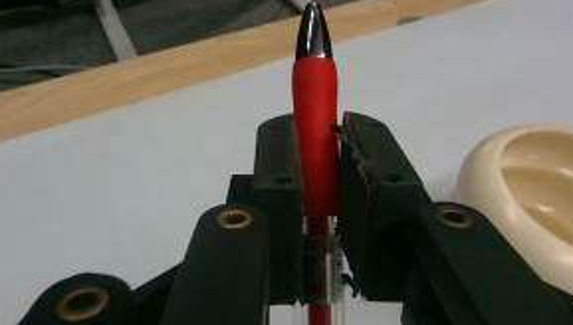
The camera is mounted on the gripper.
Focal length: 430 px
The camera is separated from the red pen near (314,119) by 10.0 centimeters.
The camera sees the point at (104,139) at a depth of 33.9 centimeters.
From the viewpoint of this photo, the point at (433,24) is 49.1 centimeters away.
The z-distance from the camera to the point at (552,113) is 39.1 centimeters.
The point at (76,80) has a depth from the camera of 42.0 centimeters.
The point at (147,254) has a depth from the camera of 27.3 centimeters.
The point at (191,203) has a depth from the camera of 30.2 centimeters.
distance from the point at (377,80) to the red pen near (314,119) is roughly 32.9 centimeters
